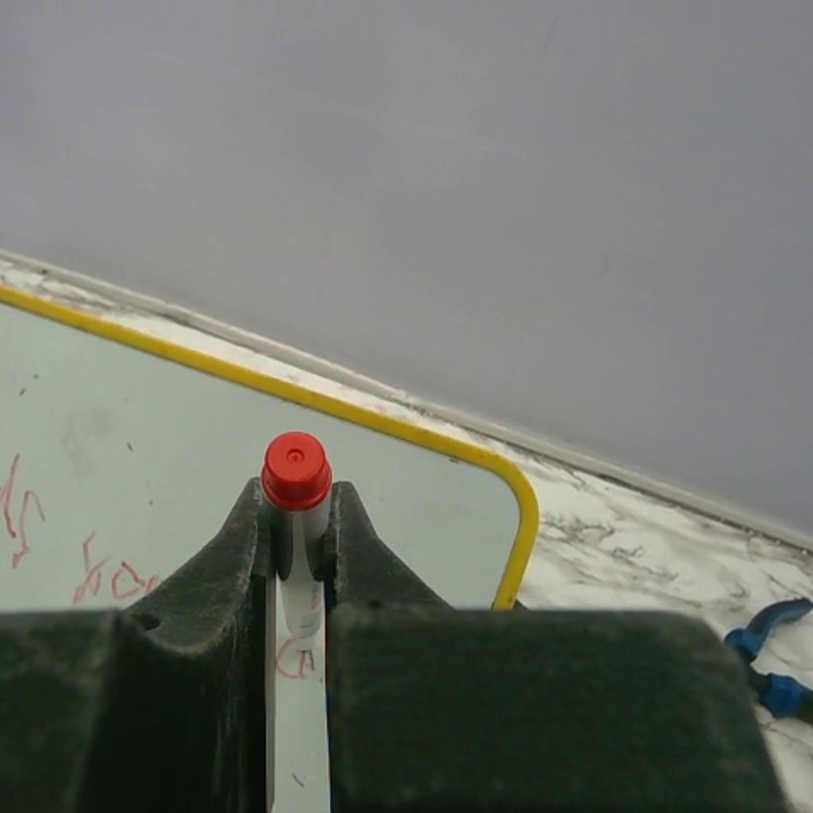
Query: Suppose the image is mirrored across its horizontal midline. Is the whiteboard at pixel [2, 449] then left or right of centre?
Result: left
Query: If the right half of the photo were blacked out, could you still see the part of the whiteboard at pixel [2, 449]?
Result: yes
